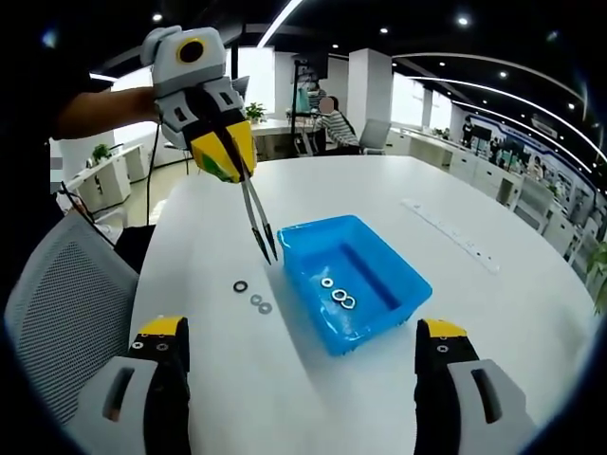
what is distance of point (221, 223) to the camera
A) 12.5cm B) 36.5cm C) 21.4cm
B) 36.5cm
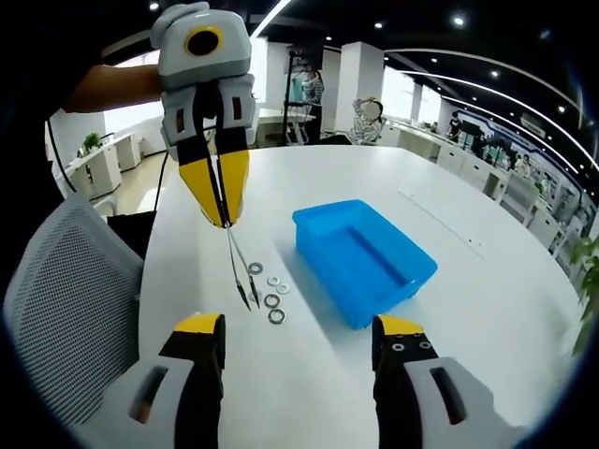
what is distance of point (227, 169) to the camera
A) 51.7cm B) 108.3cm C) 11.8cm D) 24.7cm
C) 11.8cm
